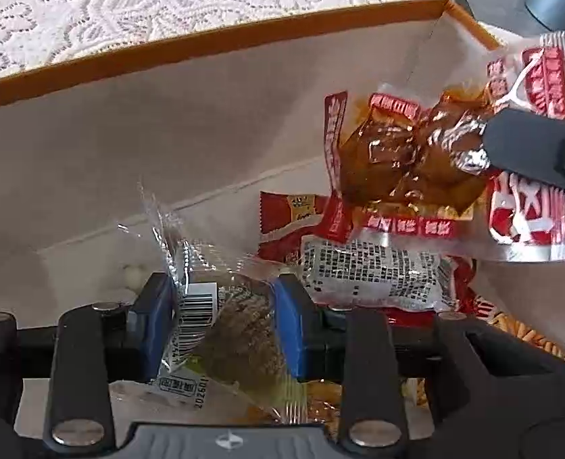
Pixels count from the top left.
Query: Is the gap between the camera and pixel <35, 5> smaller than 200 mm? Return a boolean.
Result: False
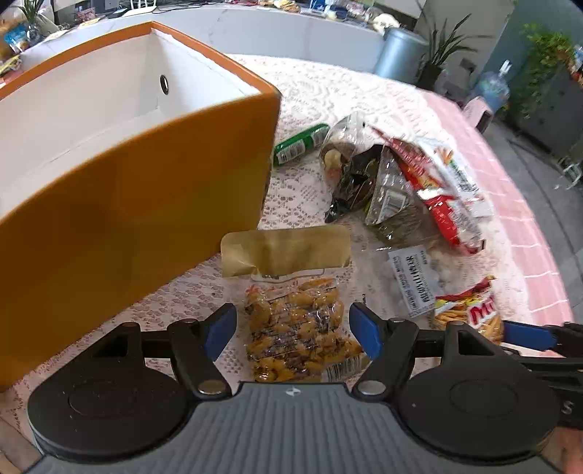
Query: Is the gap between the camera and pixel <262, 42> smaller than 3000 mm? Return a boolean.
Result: True
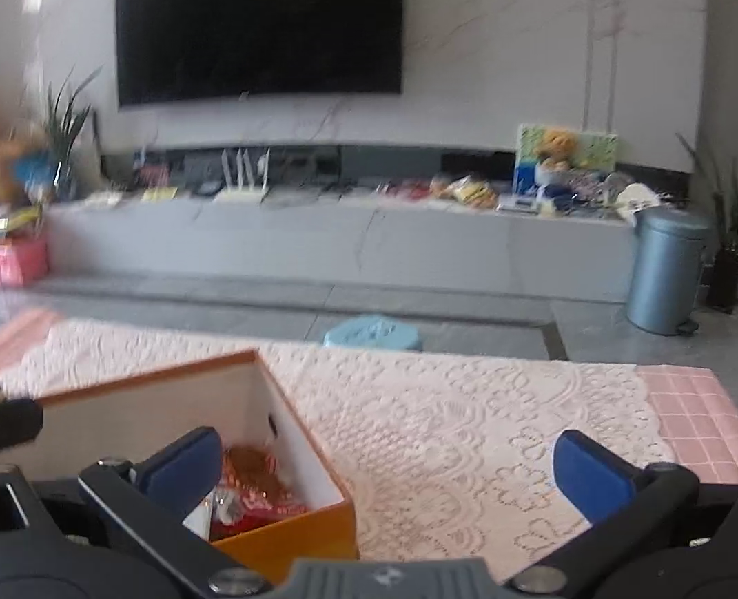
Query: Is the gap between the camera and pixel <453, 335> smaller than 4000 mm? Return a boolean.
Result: True
